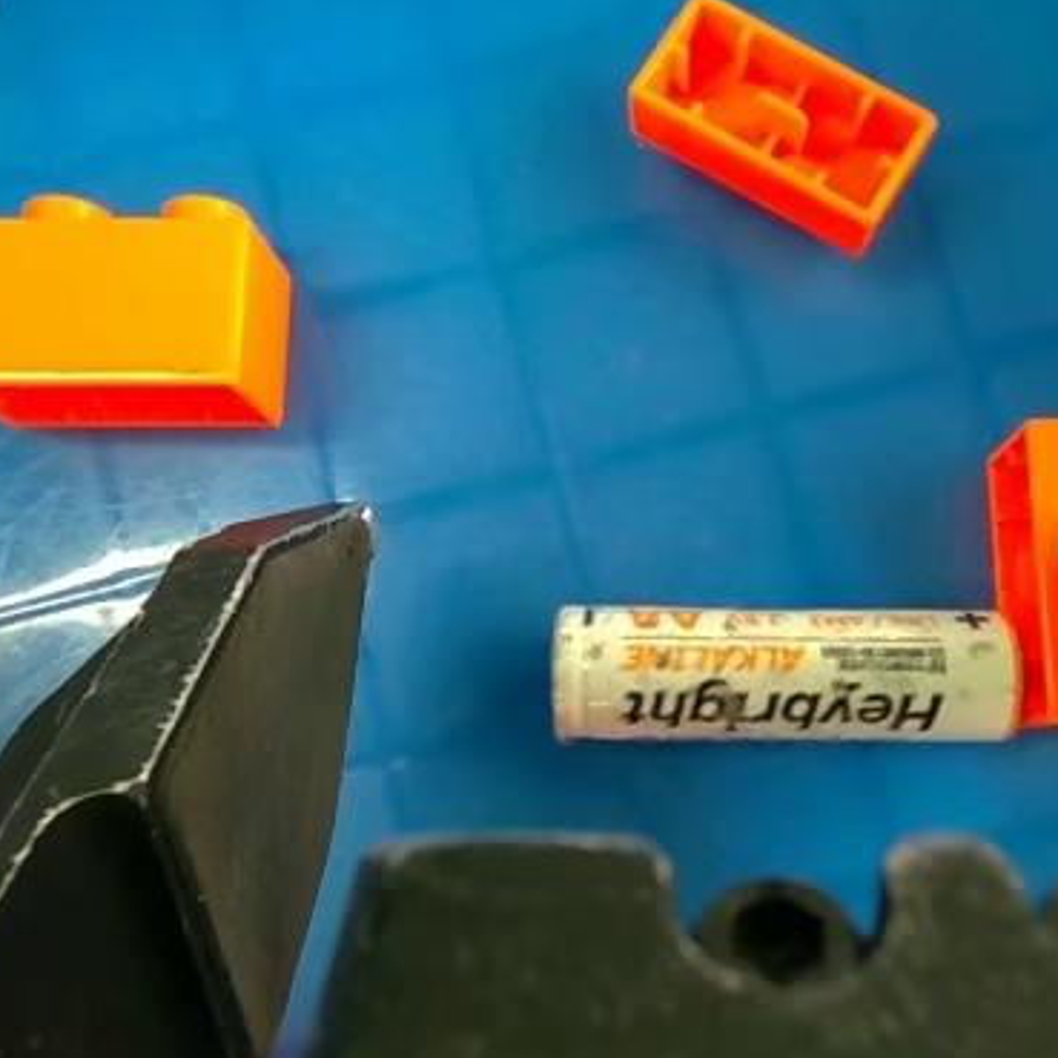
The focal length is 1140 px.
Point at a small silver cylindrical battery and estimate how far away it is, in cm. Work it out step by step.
Location: (640, 672)
Edges: (554, 673), (1016, 673)
Apparent size = 1016 − 554 = 462 px
Actual size ≈ 4.7 cm
Depth = focal length × actual size / apparent size = 1140 × 4.7 / 462 = 11.6 cm
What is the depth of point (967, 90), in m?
0.14
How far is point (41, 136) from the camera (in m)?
0.14
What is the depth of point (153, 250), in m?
0.12
